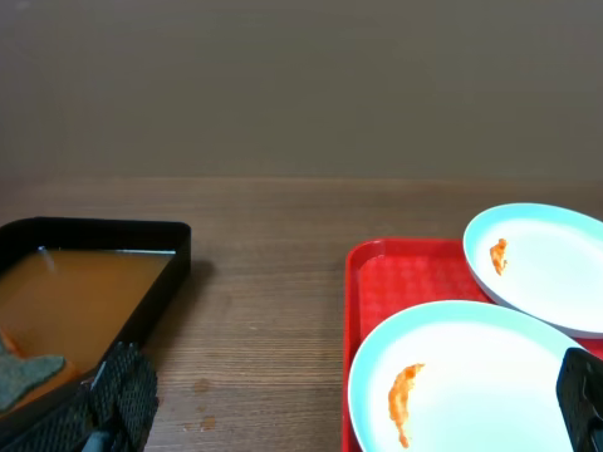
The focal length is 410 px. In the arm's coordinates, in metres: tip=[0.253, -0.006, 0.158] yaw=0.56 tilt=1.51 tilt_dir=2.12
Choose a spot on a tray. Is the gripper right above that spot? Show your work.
Tray: at (374, 283)
Where the gripper would land: below the picture
Error right in the picture ≈ 0.026 m
Error up in the picture ≈ 0.252 m
Picture right, in the arm's axes = (cos(yaw), sin(yaw)) = (cos(0.56), sin(0.56)) = (0.847, 0.531)
Picture up, in the arm's axes = (-sin(yaw), cos(yaw)) = (-0.531, 0.847)
Move = error right × picture right + error up × picture up = 0.026 × (0.847, 0.531) + 0.252 × (-0.531, 0.847) = (-0.112, 0.227) m
Target = tip + move = (0.253, -0.006) + (-0.112, 0.227) = (0.141, 0.221) m
Distance to move = √((-0.112)² + 0.227²) = 0.253 m
Lined up (within 0.02 m)? 0.253 ≥ 0.02, so no
